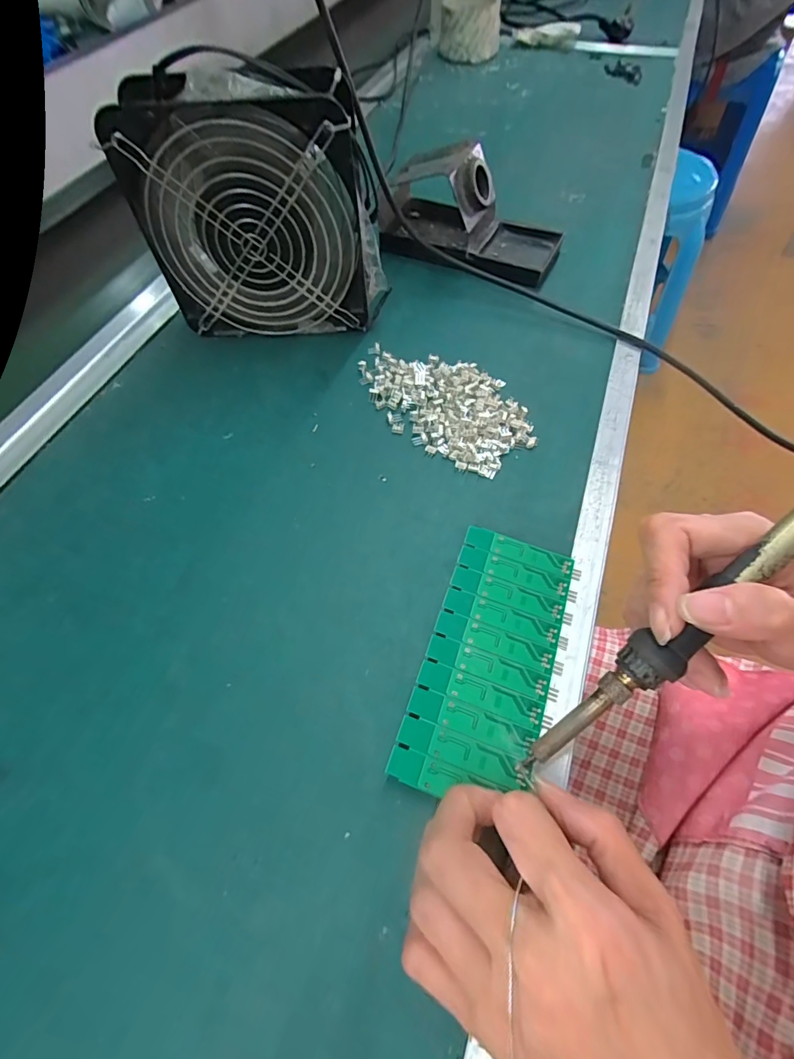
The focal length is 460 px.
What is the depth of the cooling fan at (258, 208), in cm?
32.6
